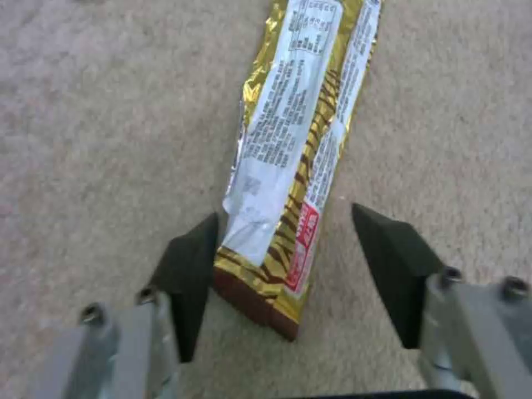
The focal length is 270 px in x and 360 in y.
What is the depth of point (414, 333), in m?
0.088
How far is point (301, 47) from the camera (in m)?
0.161
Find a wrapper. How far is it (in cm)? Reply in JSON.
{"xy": [302, 87], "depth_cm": 15.2}
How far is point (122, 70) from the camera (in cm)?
15.2
